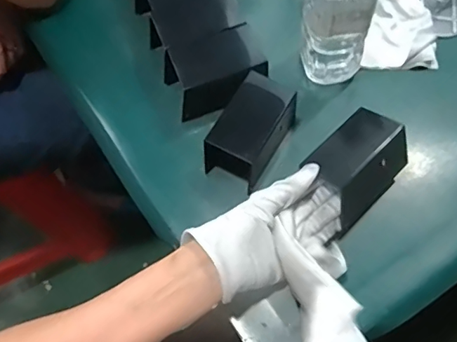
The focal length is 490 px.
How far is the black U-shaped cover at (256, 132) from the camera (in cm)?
50.5
